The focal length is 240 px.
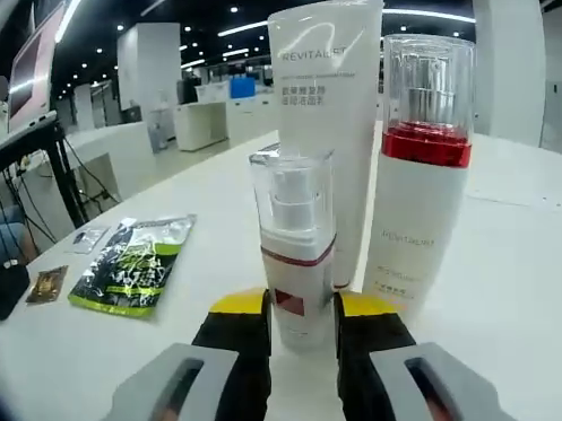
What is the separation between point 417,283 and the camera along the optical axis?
9.8cm

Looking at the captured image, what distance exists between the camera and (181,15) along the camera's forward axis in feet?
10.645

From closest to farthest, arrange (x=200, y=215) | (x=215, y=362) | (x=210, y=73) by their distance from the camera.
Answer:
(x=215, y=362)
(x=200, y=215)
(x=210, y=73)

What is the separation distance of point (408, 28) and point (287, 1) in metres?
2.518

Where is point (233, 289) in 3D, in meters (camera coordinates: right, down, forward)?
(-0.040, 0.066, 0.190)

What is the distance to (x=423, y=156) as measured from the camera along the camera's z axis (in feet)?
0.242

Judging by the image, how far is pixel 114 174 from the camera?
4.748 ft

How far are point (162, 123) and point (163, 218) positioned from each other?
4302 mm

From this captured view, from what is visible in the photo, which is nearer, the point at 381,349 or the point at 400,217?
the point at 381,349

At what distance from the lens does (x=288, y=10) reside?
86 millimetres

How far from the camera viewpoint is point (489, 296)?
0.442 ft

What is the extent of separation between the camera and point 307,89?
9.6 centimetres

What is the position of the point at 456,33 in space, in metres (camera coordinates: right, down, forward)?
(3.504, -3.549, 2.830)

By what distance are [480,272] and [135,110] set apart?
473.1 centimetres

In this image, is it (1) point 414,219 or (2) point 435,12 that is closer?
(1) point 414,219

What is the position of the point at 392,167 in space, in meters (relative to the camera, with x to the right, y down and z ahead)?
(0.042, -0.016, 0.083)

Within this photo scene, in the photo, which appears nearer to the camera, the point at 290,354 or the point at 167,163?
the point at 290,354

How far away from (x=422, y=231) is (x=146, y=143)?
1.982 m

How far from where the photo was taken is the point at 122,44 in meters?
3.036

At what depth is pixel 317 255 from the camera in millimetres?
88

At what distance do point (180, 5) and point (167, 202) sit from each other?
4.685 metres

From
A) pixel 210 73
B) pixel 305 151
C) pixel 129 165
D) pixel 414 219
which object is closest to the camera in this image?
pixel 414 219

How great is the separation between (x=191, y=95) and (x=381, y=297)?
3.651 m
